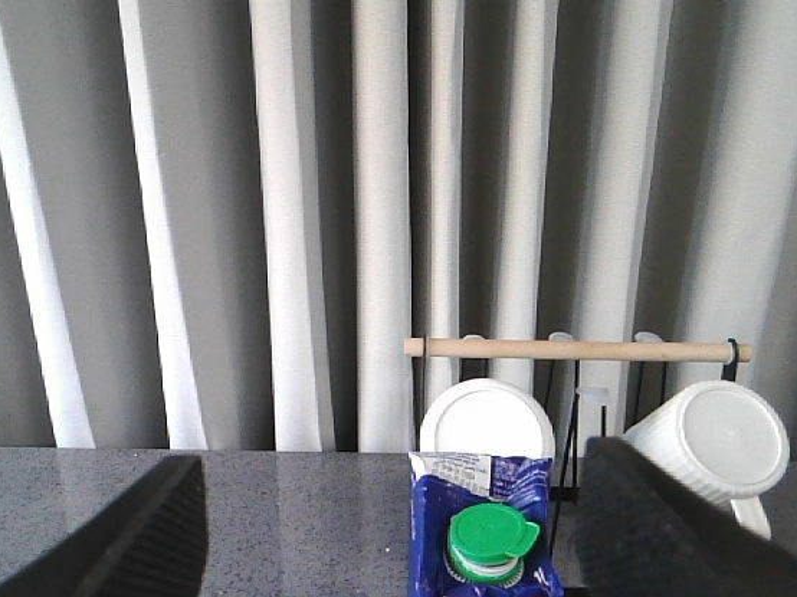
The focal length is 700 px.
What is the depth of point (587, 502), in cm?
10.8
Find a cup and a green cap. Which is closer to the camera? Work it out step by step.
Cup: at (717, 438), depth ≈ 44.8 cm
Green cap: at (489, 538), depth ≈ 27.6 cm
Depths: 27.6 < 44.8
Answer: green cap
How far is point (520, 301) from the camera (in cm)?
60.7
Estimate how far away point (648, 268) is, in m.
0.651
